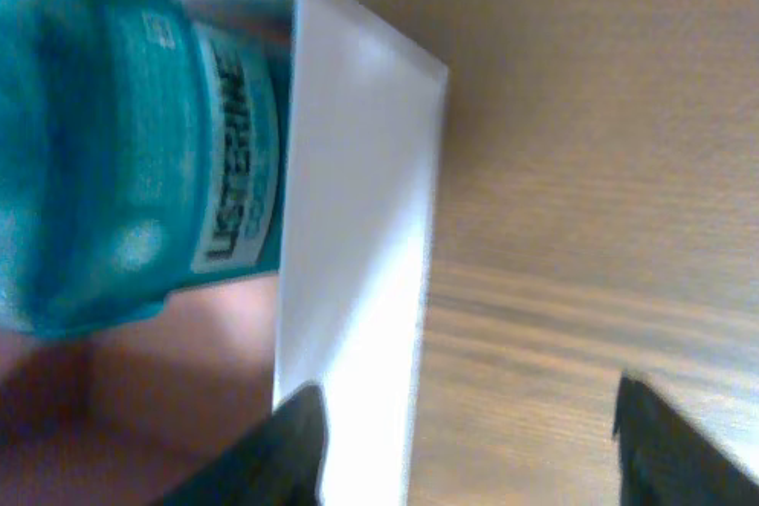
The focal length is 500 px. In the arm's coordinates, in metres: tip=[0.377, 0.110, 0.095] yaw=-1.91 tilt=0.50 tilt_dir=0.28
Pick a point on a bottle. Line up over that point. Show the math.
Bottle: pixel (129, 126)
Going straight down, the gripper lands at: (533, 313)
Gap right in the image ≈ -0.057 m
Gap up in the image ≈ 0.053 m
Image right, in the arm's axes = (cos(yaw), sin(yaw)) = (cos(-1.91), sin(-1.91)) = (-0.333, -0.943)
Image up, in the arm's axes = (-sin(yaw), cos(yaw)) = (0.943, -0.333)
Move = gap right * image right + gap up * image up = -0.057 * (-0.333, -0.943) + 0.053 * (0.943, -0.333) = (0.069, 0.036) m
Target = tip + move = (0.377, 0.110) + (0.069, 0.036) = (0.446, 0.146) m
Length of the move = sqrt(0.069^2 + 0.036^2) = 0.078 m
Lined up to begin with (within 0.02 m)? 0.078 >= 0.02, so no
